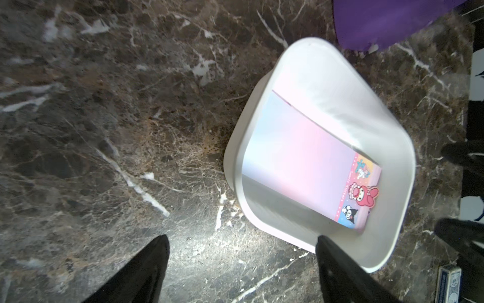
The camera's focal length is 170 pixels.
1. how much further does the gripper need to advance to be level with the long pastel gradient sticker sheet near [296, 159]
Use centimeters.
14 cm.
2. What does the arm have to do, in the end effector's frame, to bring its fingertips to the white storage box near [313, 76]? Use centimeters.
Move the gripper 8 cm to the right, 7 cm up and 13 cm forward.
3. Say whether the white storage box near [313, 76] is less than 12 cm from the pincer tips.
No
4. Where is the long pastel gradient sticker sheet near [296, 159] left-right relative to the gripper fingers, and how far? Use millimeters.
From here, 80 mm to the right.
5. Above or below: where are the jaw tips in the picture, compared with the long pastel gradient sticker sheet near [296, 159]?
In the picture, the jaw tips are below the long pastel gradient sticker sheet near [296, 159].
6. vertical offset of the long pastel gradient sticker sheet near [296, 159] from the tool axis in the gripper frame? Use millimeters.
Move the gripper 29 mm down.
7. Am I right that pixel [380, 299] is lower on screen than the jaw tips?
Yes.
